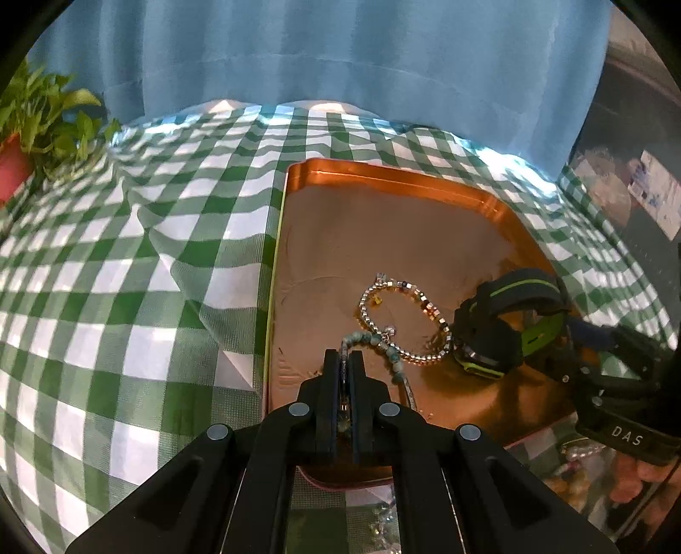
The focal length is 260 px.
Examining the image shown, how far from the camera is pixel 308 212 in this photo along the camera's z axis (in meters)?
0.20

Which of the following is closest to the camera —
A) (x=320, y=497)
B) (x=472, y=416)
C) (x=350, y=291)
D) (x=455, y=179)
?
(x=320, y=497)

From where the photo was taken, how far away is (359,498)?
0.09m

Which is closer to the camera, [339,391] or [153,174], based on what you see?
[339,391]

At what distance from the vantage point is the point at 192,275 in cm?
14.2

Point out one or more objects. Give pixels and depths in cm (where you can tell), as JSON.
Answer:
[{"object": "turquoise bead bracelet", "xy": [385, 347]}, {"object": "copper tray", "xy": [383, 171], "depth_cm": 24.3}, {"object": "black-and-green watch", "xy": [498, 333], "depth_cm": 12.9}, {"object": "silver bead bracelet", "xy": [370, 315]}]

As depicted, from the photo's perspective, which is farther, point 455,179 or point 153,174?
point 455,179

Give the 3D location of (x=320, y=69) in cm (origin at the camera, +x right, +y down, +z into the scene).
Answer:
(-3.6, -37.3, 33.0)

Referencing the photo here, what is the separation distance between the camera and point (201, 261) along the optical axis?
15.1 cm

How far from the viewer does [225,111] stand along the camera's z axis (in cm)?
36.6

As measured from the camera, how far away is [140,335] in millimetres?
114

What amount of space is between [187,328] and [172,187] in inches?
6.42

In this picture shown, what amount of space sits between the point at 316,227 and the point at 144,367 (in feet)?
0.49

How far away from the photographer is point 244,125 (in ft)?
1.05

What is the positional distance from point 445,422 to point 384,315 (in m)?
0.07

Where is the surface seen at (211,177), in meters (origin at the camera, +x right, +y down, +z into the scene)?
(-0.127, -0.108, 0.217)

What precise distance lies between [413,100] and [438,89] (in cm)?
4.8

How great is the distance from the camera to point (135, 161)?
23.5 cm
